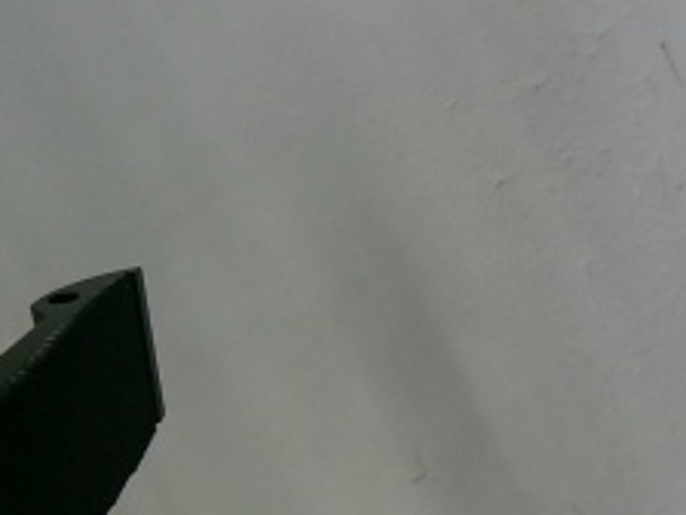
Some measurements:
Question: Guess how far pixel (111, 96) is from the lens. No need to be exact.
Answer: 22 cm

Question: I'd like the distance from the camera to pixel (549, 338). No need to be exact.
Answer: 21 cm

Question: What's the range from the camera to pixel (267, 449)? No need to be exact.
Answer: 21 cm

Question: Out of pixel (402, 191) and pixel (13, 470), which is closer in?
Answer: pixel (13, 470)

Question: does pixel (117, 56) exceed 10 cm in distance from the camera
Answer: yes

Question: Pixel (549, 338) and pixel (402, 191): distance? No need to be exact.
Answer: 7 cm

